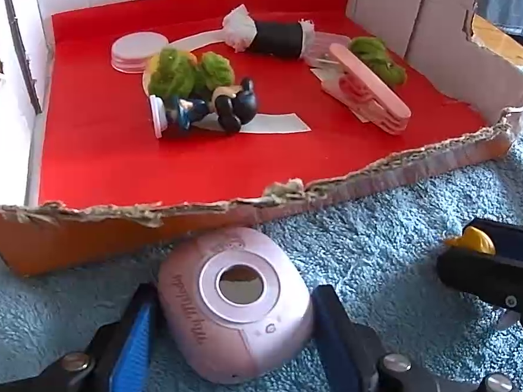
Considering true physical size, which is larger: the dark mouse figurine seen at x=236, y=103 or the pink gadget seen at x=236, y=302?
(A) the dark mouse figurine (B) the pink gadget
B
To reach the dark mouse figurine seen at x=236, y=103, does the pink clip seen at x=371, y=98 need to go left or right, judging by the image?
(A) left (B) right
A
For the pink clip seen at x=371, y=98, the stationary target, which direction must the pink gadget seen at x=236, y=302 be moved horizontally in the image?
(A) left (B) right
B
